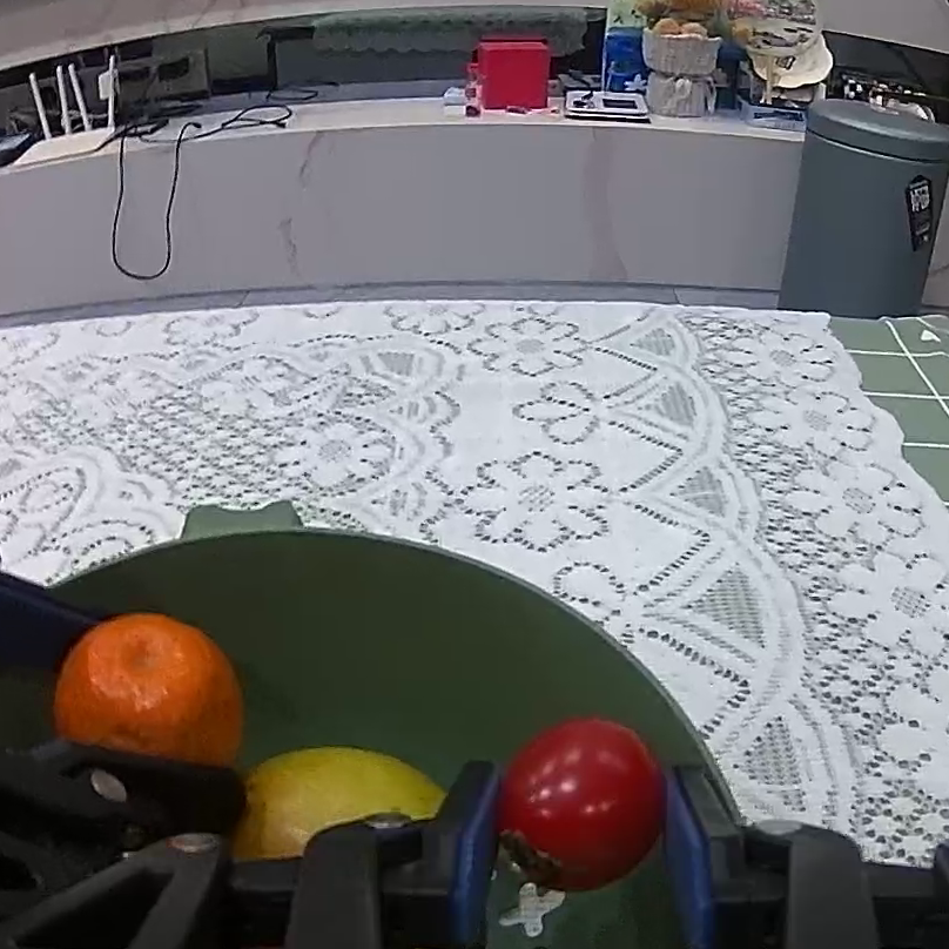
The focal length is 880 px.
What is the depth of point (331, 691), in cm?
22.2
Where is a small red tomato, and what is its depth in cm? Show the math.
Pixel: (581, 795)
Opposite edges: (580, 719), (580, 889)
Size in the image = 889 - 719 = 170 px
Real size ≈ 2.8 cm
Distance from the camera = focal length · real size / size in the image = 880 · 2.8 / 170 = 14.5 cm
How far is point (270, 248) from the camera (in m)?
1.439
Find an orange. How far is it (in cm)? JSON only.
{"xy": [143, 685], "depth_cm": 16.2}
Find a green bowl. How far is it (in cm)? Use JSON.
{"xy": [418, 653], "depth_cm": 21.4}
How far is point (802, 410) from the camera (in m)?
0.431
